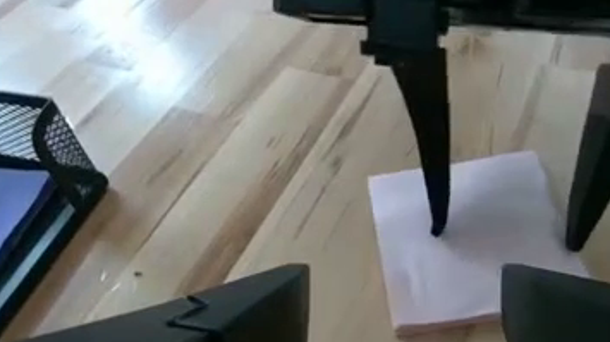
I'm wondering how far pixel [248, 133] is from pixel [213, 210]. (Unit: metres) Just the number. 0.051
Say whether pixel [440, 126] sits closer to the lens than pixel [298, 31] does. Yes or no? Yes.
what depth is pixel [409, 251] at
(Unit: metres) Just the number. 0.229
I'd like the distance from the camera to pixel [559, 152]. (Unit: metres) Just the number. 0.250
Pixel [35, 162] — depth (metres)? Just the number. 0.290
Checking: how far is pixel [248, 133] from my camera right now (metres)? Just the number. 0.295
